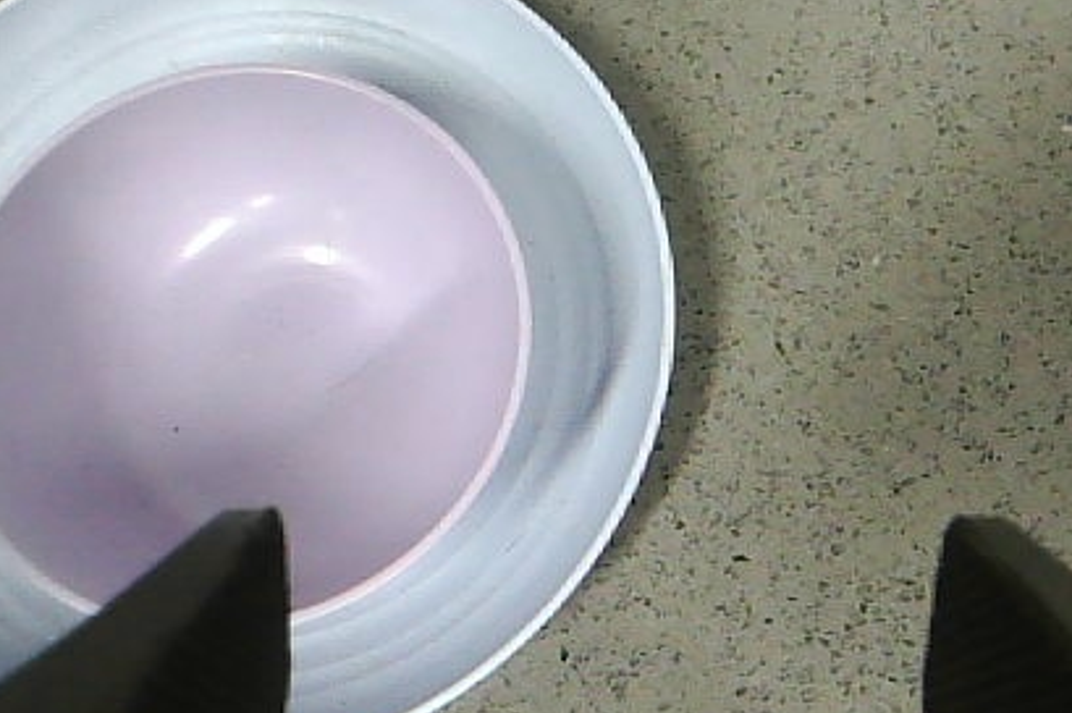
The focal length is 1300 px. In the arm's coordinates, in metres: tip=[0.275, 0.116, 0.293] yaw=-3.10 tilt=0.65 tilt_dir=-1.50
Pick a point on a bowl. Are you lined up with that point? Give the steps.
Bowl: pixel (3, 326)
Going straight down, the gripper lands at: (616, 634)
Error right in the image ≈ -0.147 m
Error up in the image ≈ 0.068 m
Image right, in the arm's axes = (cos(yaw), sin(yaw)) = (cos(-3.10), sin(-3.10)) = (-0.999, -0.042)
Image up, in the arm's axes = (-sin(yaw), cos(yaw)) = (0.042, -0.999)
Move = error right × image right + error up × image up = -0.147 × (-0.999, -0.042) + 0.068 × (0.042, -0.999) = (0.150, -0.062) m
Target = tip + move = (0.275, 0.116) + (0.150, -0.062) = (0.425, 0.054) m
Length of the move = √(0.150² + (-0.062)²) = 0.162 m
Lined up (within 0.02 m)? 0.162 ≥ 0.02, so no
